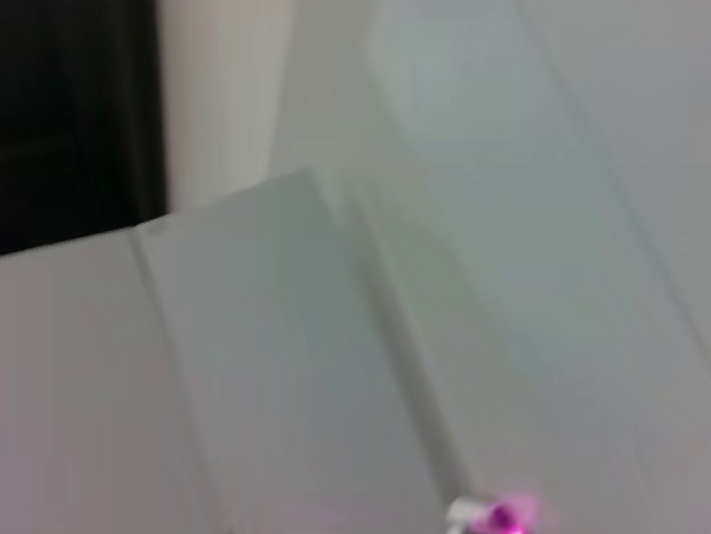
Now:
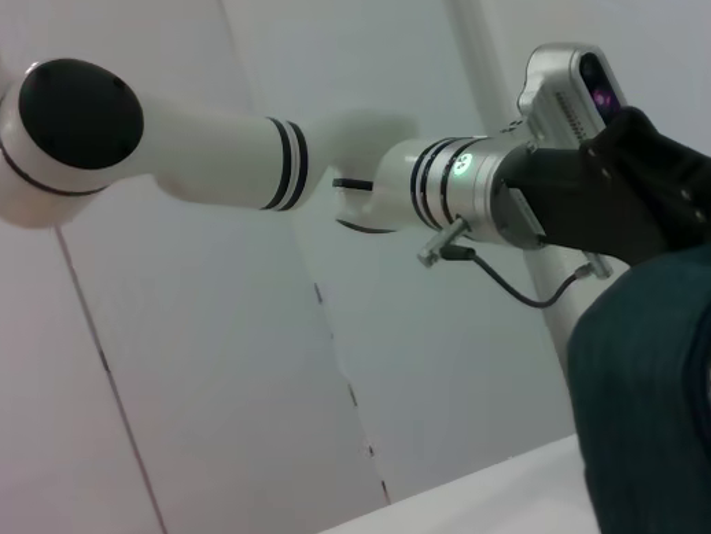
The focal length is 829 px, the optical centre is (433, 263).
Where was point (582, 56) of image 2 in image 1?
[494, 510]
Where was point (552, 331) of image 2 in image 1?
out of view
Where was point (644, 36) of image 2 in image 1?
[570, 408]
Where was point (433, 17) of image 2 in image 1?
[383, 371]
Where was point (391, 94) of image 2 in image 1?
[346, 444]
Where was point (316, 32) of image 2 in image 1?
[274, 390]
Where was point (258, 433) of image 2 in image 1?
out of view
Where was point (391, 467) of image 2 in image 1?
out of view
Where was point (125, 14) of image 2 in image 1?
[93, 383]
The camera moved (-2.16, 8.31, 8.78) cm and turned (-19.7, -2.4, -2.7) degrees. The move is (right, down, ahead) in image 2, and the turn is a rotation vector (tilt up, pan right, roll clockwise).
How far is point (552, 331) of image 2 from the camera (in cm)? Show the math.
Match in image 1: out of view, so can't triangulate
Depth ~ 145.4 cm
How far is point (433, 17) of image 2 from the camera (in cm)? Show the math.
Match in image 1: (383, 371)
Lens distortion: small
Corrected for the turn = (383, 371) rotated by (19.7, 2.4, 2.7) degrees = (419, 81)
Parallax in y = 81 - 17 = 64 px
Pixels from centre = 81 - 263 = -182 px
Depth = (focal length * move down - pixels from centre * move ahead) / parallax = (829 * 8.31 - (-182) * 8.78) / 64 = (6888.99 - (-1597.96)) / 64 = 8486.95 / 64 = 132.6 cm
